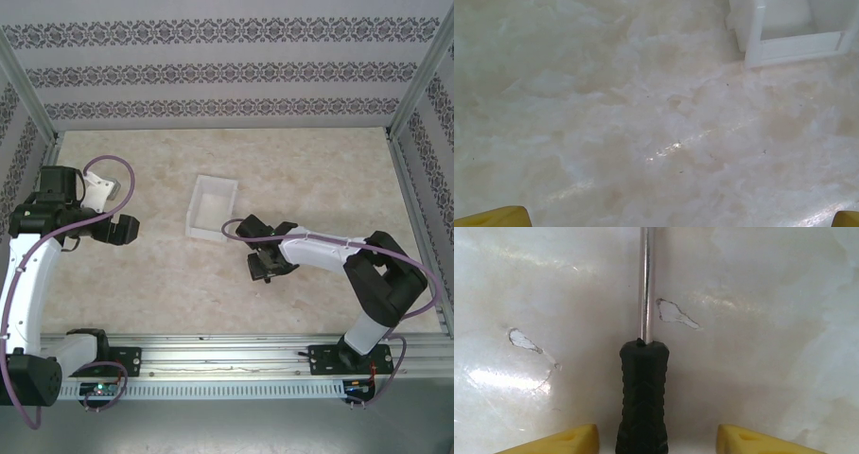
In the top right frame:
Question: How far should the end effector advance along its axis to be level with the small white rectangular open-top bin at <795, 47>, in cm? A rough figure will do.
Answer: 24 cm.

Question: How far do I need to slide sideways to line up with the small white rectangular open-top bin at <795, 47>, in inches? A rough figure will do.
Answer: Right by 5 in.

